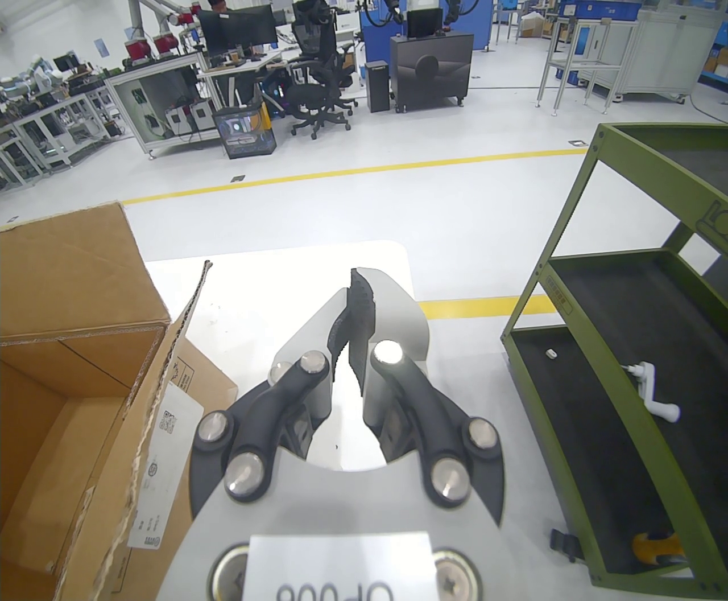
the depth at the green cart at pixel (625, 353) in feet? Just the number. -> 1.7
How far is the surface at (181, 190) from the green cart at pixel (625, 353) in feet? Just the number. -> 9.9
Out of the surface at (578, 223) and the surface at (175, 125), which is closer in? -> surface at (578, 223)
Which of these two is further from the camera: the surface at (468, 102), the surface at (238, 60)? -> surface at (468, 102)
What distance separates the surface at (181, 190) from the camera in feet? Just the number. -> 7.9
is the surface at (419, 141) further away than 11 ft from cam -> No
